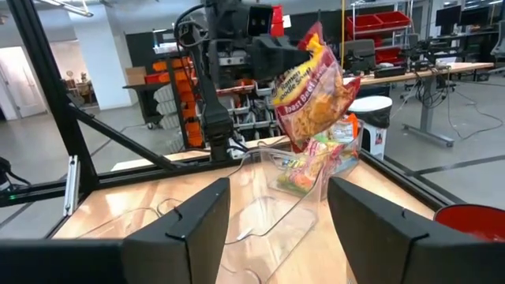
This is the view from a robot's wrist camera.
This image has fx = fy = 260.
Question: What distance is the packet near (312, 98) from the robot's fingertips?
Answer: Looks like 235 millimetres.

